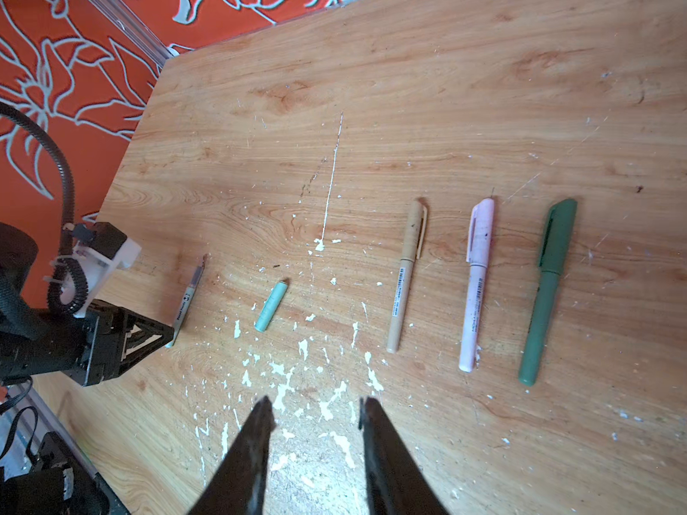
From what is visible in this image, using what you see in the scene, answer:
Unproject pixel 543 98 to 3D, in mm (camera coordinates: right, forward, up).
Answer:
(184, 284, 139)

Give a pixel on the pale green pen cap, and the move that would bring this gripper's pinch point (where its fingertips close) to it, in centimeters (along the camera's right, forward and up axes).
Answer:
[271,307], offset (-7.3, 22.8, -0.5)

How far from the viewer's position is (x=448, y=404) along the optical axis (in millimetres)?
245

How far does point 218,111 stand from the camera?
1.624 feet

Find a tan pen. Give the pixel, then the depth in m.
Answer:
(404, 275), 0.276 m

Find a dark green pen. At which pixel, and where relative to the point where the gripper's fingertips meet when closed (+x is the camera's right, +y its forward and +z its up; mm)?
[548, 290], offset (163, 139, 25)

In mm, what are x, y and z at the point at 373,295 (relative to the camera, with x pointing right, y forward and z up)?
(28, 293, -35)

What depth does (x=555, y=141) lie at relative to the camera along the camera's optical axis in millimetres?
270

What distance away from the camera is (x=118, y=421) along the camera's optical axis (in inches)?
14.88

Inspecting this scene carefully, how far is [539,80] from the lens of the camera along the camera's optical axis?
0.291 meters

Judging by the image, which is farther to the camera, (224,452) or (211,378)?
(211,378)

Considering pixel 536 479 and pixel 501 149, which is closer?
pixel 536 479

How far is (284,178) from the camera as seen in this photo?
0.385 metres

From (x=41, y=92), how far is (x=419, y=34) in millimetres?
694

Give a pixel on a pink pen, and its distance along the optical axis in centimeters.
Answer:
(477, 286), 25.1 centimeters

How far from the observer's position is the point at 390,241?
0.993ft

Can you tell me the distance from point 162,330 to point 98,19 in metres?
0.677

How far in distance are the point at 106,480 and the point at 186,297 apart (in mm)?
241

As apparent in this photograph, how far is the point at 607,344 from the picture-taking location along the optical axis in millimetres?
220

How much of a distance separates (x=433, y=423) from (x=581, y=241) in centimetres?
17.7

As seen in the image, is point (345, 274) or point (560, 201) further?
point (345, 274)
